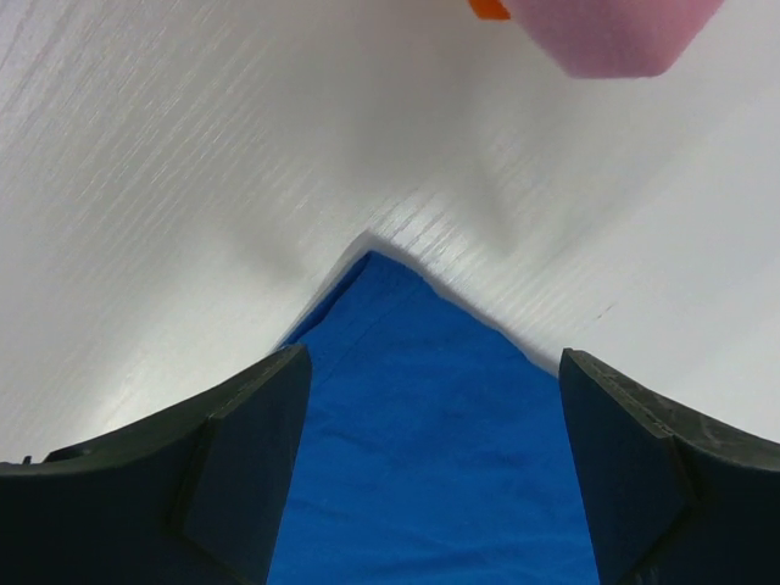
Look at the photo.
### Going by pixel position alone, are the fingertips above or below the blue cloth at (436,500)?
above

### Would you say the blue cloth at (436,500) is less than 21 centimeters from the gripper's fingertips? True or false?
true

